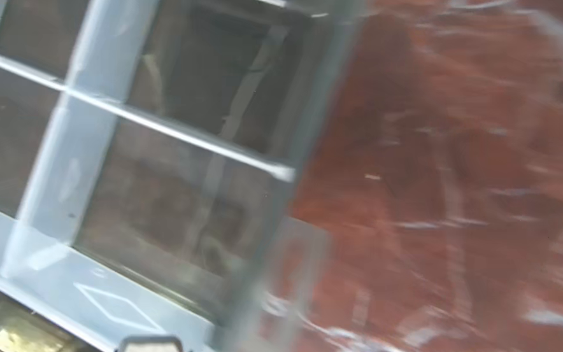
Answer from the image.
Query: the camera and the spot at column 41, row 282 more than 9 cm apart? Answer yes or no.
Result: yes
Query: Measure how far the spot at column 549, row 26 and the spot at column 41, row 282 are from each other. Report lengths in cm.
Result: Roughly 20.0 cm.
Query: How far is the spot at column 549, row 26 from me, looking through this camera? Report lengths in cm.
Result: I'd estimate 18.8 cm.
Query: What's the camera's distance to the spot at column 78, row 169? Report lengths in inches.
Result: Estimated at 6.0 in.
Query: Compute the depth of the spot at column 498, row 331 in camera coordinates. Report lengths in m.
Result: 0.193 m, roughly.
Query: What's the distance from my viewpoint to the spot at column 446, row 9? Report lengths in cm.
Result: Approximately 18.6 cm.
